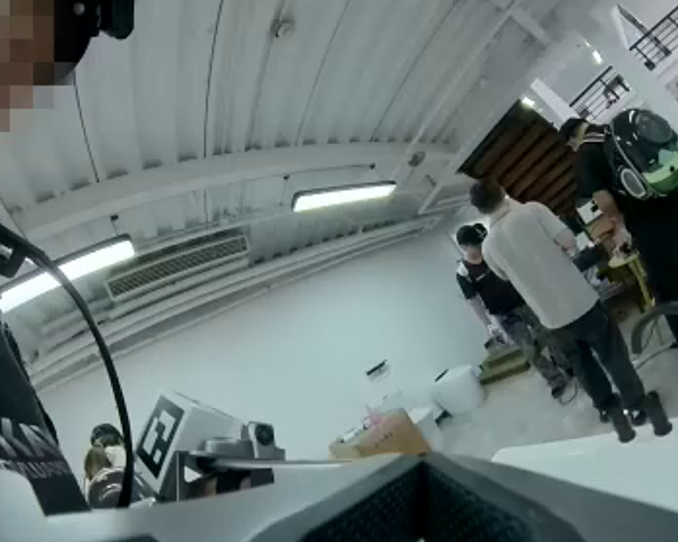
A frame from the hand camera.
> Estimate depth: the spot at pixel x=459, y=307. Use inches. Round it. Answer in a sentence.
The distance between the lens and the spot at pixel x=459, y=307 is 145 inches.
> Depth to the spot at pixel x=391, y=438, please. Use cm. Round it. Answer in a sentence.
Along the camera's viewing axis, the spot at pixel x=391, y=438 is 199 centimeters out.
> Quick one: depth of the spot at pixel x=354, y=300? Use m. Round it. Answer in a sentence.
The spot at pixel x=354, y=300 lies at roughly 3.35 meters from the camera.
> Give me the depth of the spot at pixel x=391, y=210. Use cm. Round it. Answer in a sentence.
The distance from the camera to the spot at pixel x=391, y=210 is 375 centimeters.
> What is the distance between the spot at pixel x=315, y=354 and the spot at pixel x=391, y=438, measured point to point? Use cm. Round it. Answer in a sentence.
The 3D distance between the spot at pixel x=315, y=354 and the spot at pixel x=391, y=438 comes to 120 centimeters.
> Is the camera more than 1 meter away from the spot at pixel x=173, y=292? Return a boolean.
True
